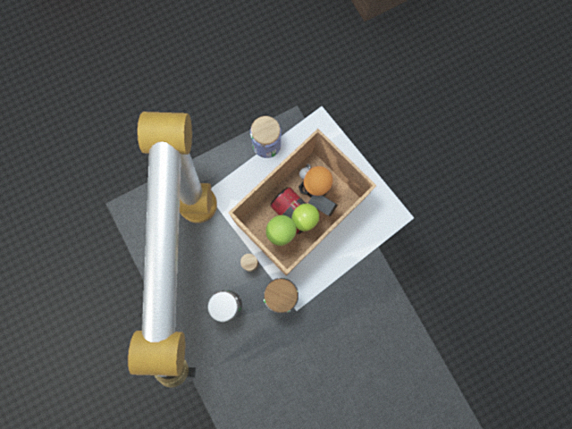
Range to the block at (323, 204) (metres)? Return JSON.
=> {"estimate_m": 1.17}
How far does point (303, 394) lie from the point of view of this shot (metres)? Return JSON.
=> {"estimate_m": 1.21}
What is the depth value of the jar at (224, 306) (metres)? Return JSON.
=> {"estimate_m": 1.13}
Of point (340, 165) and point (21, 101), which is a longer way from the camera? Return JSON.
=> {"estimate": "point (21, 101)"}
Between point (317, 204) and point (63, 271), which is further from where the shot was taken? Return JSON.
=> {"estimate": "point (63, 271)"}
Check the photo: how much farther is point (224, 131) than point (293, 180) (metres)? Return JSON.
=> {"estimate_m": 0.88}
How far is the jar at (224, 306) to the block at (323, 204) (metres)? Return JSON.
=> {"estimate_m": 0.34}
